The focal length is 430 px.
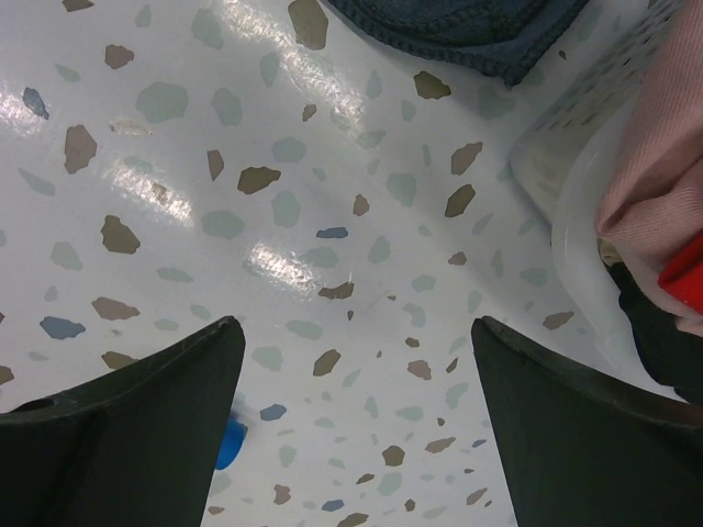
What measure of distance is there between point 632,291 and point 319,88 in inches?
5.83

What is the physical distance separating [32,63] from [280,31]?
0.097 metres

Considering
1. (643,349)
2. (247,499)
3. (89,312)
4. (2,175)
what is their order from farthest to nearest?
(247,499)
(89,312)
(2,175)
(643,349)

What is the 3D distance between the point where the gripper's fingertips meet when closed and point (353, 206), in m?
0.086

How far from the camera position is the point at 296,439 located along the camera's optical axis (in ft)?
0.901

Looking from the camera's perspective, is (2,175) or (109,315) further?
(109,315)

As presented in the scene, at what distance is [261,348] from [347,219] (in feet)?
0.287

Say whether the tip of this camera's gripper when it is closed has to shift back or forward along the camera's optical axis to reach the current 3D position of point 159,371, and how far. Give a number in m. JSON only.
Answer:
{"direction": "back", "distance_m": 0.056}

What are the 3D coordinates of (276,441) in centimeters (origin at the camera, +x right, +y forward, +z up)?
(-5.3, 27.2, -10.8)

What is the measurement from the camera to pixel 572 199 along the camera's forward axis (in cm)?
12.2

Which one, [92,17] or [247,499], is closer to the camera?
[92,17]

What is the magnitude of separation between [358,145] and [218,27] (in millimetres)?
77

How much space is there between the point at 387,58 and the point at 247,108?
66 mm

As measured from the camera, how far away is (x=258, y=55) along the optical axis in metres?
0.182

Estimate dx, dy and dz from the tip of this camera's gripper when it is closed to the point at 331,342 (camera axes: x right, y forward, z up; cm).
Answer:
(-1.5, 10.1, -2.4)

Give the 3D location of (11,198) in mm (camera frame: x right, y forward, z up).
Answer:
(-149, 182, 31)

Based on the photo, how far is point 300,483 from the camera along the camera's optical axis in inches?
11.50

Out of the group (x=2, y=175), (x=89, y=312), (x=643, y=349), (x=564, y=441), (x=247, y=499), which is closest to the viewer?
(x=564, y=441)

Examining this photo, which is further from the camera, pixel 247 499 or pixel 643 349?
pixel 247 499

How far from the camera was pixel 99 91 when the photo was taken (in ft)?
0.571

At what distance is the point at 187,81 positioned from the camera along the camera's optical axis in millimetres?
180

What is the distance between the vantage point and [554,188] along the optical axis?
0.175 metres

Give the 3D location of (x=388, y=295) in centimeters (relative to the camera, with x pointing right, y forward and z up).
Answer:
(1.6, 24.6, -1.5)

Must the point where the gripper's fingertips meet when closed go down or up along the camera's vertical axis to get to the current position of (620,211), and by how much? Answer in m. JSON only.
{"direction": "up", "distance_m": 0.032}

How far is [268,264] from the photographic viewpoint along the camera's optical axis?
0.222 meters

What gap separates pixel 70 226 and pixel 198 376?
13.0 centimetres

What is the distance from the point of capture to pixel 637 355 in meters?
0.149
